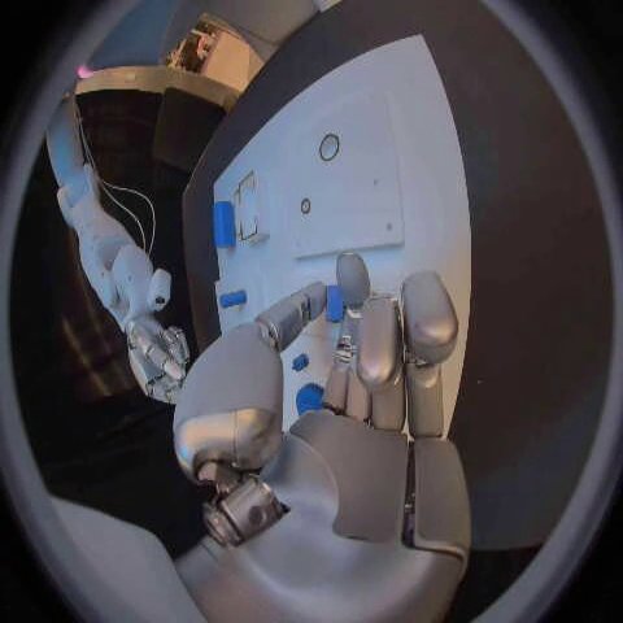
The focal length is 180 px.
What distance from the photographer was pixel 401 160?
0.11 metres

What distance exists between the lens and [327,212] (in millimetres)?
147

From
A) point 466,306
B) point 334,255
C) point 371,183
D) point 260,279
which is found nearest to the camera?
point 466,306

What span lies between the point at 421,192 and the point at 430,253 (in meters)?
0.04

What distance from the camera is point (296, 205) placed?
16.8 centimetres

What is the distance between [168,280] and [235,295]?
0.486 ft

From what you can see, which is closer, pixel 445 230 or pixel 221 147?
pixel 445 230

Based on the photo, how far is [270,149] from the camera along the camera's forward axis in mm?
184

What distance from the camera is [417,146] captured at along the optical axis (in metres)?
0.10

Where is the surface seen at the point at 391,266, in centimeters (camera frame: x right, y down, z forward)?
(6.2, -2.9, 12.8)

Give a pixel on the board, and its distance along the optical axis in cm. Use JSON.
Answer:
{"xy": [390, 169], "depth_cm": 11.1}

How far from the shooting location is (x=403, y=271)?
12.3 cm

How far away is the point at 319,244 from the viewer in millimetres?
158

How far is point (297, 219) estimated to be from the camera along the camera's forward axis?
0.17m

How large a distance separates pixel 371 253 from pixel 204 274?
38.6 cm

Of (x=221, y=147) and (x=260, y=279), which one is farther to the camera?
(x=221, y=147)

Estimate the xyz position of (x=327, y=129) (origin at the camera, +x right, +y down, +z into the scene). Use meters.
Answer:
(0.015, -0.142, 0.132)

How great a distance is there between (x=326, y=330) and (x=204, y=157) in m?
0.47
